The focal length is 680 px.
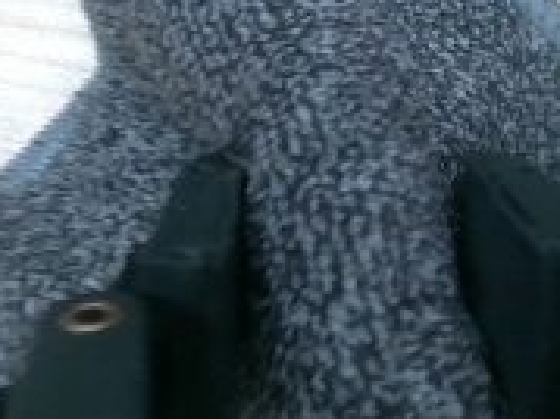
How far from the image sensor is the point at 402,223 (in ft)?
0.258

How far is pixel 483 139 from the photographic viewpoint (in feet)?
0.326

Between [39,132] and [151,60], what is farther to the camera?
[39,132]

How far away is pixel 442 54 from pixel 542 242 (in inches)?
1.71

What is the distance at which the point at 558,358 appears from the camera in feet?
0.223

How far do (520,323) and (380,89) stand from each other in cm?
3.5

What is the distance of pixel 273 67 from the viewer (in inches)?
3.63

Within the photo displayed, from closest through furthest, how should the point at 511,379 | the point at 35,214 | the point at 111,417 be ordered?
the point at 111,417
the point at 511,379
the point at 35,214

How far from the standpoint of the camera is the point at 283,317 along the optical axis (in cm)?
7.8

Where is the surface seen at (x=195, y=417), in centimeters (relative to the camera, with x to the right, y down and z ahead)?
(-0.9, 2.2, 7.4)

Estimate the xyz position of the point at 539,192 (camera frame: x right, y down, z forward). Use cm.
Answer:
(3.1, -0.2, 8.0)

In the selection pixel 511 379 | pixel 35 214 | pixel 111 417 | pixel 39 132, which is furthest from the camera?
pixel 39 132

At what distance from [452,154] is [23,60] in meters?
0.098

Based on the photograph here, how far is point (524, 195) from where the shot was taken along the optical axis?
79 mm

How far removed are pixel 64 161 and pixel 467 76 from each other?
0.067 meters

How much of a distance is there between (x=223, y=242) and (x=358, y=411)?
22 mm

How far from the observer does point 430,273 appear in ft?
0.252

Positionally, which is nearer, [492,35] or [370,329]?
[370,329]

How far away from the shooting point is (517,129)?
0.101 meters

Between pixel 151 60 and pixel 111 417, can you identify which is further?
pixel 151 60

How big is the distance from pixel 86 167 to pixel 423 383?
0.066 metres

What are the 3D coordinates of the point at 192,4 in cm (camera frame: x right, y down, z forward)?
(-1.3, -3.0, 9.9)

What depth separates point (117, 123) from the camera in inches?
4.53
